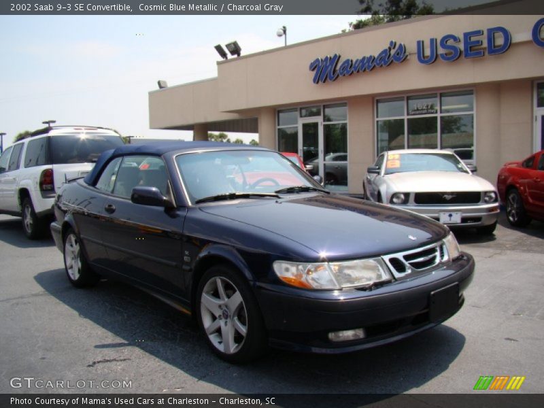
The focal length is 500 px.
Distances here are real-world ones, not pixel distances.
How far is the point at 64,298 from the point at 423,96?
1117 centimetres

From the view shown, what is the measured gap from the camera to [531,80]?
11.7m

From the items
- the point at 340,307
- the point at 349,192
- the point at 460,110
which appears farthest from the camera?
the point at 349,192

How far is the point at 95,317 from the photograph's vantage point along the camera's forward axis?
4.53 metres

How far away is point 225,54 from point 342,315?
17.5 m

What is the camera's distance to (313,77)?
15133 millimetres

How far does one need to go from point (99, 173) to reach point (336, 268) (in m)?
3.31

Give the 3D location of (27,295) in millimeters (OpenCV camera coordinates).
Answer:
(-2611, 977, 5340)

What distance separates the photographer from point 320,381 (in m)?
3.16

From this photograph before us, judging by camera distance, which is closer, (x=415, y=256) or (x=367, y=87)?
(x=415, y=256)

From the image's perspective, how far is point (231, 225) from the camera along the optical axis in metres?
3.42

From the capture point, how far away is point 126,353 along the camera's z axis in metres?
3.68

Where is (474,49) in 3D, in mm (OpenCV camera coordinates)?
(4764, -3627, 11773)

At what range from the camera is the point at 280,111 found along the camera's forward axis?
1734 cm

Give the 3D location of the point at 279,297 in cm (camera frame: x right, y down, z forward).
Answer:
(5, 56, 297)

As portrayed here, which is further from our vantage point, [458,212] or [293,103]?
[293,103]

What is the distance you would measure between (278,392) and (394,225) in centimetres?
139

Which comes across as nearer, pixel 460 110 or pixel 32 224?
pixel 32 224

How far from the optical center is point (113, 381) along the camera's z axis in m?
3.23

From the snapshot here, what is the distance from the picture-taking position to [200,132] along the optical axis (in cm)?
2341

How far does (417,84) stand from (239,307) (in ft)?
36.1

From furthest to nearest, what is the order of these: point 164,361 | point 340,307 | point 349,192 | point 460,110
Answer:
point 349,192, point 460,110, point 164,361, point 340,307

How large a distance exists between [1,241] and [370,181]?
685 cm
